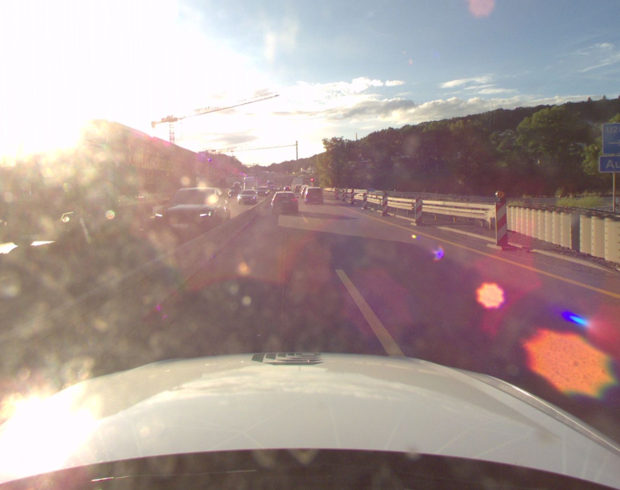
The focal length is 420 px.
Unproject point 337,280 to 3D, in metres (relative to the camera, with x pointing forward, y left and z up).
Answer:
(7.46, -0.44, -0.58)

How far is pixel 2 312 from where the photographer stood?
5450 mm

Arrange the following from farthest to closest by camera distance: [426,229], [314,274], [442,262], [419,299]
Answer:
[426,229] → [442,262] → [314,274] → [419,299]

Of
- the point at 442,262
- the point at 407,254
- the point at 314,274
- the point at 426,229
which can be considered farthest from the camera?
the point at 426,229

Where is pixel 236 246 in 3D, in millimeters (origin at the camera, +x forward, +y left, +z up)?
(12078, 2135, -6)

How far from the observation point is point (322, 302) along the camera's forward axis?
607 centimetres

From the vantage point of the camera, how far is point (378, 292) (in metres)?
6.52

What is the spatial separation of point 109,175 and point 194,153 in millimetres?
13492

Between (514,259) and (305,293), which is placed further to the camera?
(514,259)

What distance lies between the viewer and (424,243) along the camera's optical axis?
12.5 metres

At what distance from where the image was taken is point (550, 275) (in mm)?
7887

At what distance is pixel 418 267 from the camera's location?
8.69 meters

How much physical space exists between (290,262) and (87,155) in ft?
29.4

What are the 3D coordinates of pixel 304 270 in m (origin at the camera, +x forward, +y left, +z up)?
(8.39, 0.14, -0.46)

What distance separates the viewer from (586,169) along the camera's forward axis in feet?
43.1

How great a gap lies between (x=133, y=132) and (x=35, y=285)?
31.8ft

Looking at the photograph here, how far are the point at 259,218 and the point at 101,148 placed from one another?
10.8m

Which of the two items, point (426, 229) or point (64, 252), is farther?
point (426, 229)

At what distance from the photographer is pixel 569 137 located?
13.2m

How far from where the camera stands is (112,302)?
4324 millimetres

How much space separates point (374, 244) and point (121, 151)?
30.5 feet

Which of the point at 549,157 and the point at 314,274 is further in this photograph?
the point at 549,157

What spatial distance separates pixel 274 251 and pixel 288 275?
3107 millimetres
